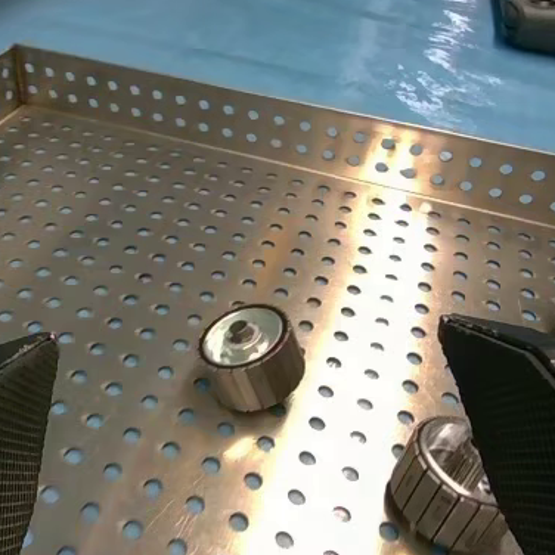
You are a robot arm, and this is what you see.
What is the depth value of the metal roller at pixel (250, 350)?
20.3cm.
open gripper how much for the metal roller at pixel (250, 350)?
My estimate is 3.2cm.
